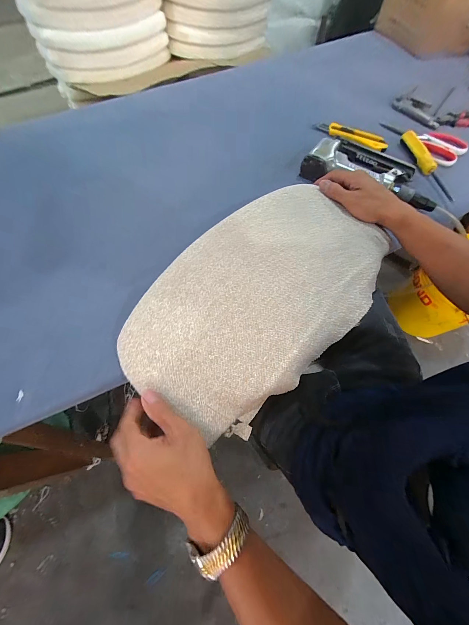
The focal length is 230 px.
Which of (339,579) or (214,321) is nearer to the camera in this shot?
(214,321)

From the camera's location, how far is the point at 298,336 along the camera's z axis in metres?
0.283

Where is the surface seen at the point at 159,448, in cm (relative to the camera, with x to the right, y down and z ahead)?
(-7.3, 13.3, 22.5)

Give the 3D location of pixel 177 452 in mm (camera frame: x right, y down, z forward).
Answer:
(-55, 135, 222)

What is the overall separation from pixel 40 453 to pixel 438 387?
871 millimetres

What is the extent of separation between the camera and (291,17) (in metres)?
1.373

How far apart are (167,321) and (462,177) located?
0.678m

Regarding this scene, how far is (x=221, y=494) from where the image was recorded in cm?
21.6

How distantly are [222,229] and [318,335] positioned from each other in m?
0.196

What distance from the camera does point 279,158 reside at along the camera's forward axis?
916mm

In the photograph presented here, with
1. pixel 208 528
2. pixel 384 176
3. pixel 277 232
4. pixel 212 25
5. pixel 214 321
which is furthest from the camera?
pixel 212 25

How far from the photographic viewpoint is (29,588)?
2.401 feet

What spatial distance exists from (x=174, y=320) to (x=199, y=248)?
0.106m

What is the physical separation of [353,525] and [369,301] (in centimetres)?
30.7

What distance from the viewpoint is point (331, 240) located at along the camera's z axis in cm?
34.3

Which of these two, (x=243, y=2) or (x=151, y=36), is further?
(x=243, y=2)

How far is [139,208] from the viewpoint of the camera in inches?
26.59

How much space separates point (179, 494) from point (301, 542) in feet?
3.037

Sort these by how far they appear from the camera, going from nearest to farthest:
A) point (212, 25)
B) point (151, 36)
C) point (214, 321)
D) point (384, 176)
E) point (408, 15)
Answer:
1. point (214, 321)
2. point (384, 176)
3. point (408, 15)
4. point (151, 36)
5. point (212, 25)

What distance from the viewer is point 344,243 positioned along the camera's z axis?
0.342 meters

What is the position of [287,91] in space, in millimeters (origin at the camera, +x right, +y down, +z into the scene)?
(165, -683, 714)

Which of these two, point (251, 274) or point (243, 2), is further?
point (243, 2)

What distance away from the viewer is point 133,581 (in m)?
0.769
